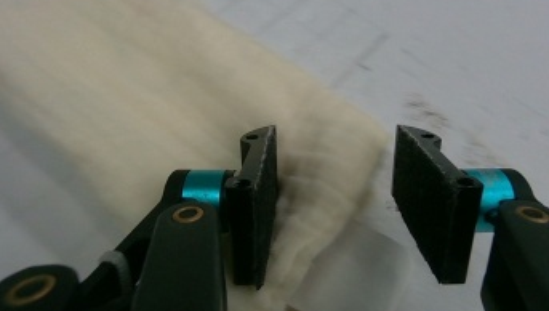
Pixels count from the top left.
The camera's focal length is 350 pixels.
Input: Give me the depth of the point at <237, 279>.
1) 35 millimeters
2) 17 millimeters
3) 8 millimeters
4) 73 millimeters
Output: 4) 73 millimeters
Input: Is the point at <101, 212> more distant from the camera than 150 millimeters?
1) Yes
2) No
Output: 2) No
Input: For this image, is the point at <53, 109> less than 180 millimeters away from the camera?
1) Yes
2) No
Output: 1) Yes
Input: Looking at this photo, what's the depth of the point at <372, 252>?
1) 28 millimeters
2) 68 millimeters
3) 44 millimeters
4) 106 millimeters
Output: 4) 106 millimeters
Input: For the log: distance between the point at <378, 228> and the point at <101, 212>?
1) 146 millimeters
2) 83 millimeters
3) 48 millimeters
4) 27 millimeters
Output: 2) 83 millimeters
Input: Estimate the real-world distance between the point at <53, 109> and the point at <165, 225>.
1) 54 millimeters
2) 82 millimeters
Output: 2) 82 millimeters
